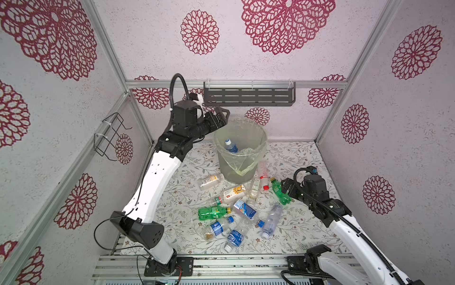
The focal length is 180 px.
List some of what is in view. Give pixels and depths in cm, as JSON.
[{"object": "green soda bottle yellow cap", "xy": [216, 211], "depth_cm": 85.3}, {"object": "grey mesh waste bin", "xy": [226, 173], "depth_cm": 100.1}, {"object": "pepsi bottle blue cap", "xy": [216, 228], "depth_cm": 80.5}, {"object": "white bottle red cap", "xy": [262, 165], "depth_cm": 103.9}]
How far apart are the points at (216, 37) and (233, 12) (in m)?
0.117
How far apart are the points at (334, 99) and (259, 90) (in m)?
0.467
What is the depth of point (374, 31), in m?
0.768
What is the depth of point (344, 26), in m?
0.771
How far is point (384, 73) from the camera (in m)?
0.759
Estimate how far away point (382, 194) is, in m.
0.769
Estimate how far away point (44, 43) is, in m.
0.541
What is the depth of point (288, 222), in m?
0.879
